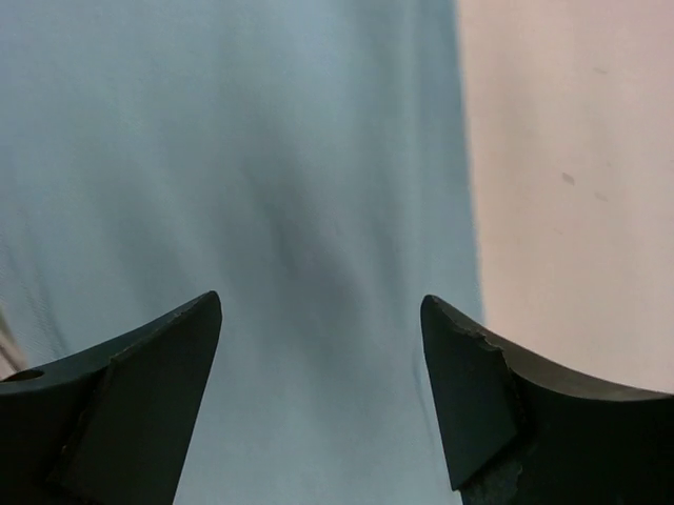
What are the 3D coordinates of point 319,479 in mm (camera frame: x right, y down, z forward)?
(-11, 142, 264)

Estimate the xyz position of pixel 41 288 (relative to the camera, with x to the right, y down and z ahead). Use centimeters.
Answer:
(-15.3, 1.6, 21.1)

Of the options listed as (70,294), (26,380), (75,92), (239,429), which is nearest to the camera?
(26,380)

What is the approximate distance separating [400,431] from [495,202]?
0.492 ft

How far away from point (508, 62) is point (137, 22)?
16.7 cm

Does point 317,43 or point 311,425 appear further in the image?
point 311,425

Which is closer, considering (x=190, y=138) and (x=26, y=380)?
(x=26, y=380)

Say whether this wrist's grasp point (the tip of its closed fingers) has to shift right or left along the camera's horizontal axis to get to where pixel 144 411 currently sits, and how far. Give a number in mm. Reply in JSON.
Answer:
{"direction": "left", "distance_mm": 36}

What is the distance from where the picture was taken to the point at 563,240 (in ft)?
0.729

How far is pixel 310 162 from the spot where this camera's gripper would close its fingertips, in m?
0.081

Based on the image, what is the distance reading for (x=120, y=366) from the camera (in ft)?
0.269

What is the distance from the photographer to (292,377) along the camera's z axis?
0.781 feet

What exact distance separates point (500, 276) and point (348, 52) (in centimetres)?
14.0

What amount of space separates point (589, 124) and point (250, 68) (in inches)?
6.57

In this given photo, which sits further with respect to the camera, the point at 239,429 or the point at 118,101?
the point at 239,429

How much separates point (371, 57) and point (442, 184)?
0.070 m

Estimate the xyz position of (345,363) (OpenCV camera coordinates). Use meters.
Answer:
(0.005, 0.060, 0.237)

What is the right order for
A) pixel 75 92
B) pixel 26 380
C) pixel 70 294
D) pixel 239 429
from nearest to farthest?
pixel 26 380 → pixel 75 92 → pixel 70 294 → pixel 239 429

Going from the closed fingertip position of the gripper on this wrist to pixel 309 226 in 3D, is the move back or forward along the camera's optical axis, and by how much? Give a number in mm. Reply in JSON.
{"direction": "forward", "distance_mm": 61}

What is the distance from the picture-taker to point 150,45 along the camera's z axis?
0.179 m

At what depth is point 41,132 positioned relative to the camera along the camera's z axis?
18.7 cm

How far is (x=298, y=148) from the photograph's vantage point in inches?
7.77

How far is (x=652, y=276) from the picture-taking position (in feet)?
0.766

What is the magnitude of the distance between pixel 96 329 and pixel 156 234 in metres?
0.066

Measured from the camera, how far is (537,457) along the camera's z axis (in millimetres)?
63

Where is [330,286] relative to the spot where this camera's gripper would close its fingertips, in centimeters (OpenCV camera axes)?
(0.2, -0.2, 7.2)

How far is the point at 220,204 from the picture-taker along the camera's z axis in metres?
0.203
